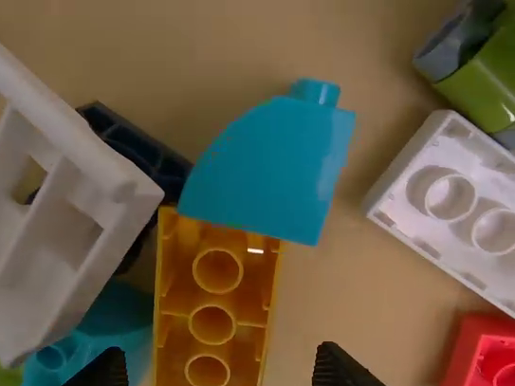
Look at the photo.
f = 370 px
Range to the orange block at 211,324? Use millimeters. 105 mm
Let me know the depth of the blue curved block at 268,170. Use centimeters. 8 cm
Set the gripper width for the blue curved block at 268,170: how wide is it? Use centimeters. 3 cm
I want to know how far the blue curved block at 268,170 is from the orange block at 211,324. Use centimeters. 5 cm
